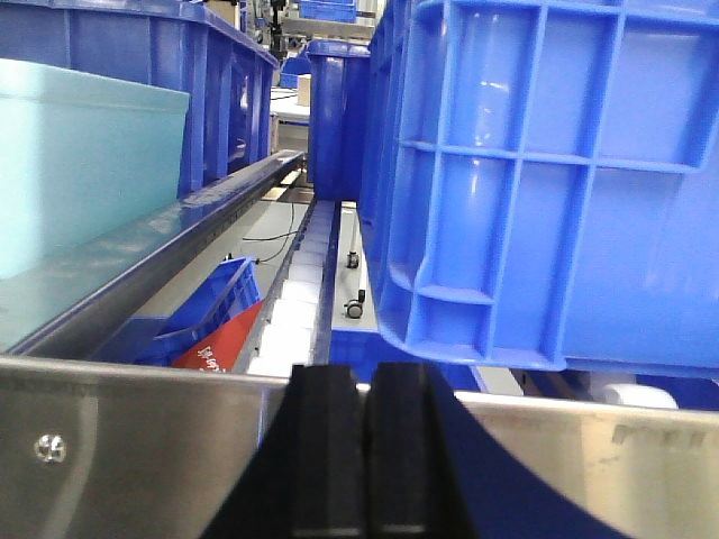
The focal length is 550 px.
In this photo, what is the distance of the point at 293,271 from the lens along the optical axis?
1.303 feet

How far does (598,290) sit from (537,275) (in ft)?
0.093

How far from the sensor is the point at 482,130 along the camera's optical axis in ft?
0.692

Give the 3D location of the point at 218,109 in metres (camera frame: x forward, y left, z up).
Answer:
(0.572, 0.145, 0.146)

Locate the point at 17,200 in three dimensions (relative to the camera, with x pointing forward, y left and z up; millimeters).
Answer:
(259, 158, 24)

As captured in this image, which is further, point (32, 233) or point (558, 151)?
point (32, 233)

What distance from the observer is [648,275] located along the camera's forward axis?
0.234 meters

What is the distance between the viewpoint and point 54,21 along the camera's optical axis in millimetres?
460

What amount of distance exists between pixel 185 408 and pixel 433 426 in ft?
0.344

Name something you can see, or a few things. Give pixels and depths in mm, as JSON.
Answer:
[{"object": "blue bin", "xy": [79, 170], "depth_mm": 309}]

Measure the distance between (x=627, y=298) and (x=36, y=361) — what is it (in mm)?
220

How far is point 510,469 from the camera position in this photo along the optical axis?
8.3 cm

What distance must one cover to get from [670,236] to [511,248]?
0.065m

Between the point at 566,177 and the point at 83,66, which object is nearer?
the point at 566,177

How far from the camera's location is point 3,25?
0.446 m

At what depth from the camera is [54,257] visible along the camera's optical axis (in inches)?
11.45

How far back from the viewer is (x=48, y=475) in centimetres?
16.8

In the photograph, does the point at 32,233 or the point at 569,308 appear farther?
the point at 32,233
